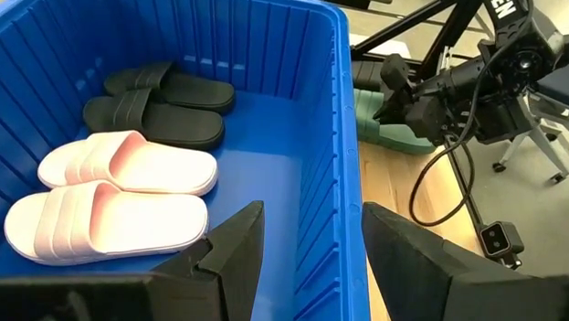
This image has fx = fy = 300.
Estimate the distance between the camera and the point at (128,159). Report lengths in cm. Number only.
44.2
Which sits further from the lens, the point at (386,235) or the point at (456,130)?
point at (456,130)
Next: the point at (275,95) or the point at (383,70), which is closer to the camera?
point at (383,70)
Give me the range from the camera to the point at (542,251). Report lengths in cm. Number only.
146.0
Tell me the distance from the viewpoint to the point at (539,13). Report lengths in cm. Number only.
36.1
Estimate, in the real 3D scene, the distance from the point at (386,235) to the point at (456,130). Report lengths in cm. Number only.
44.2
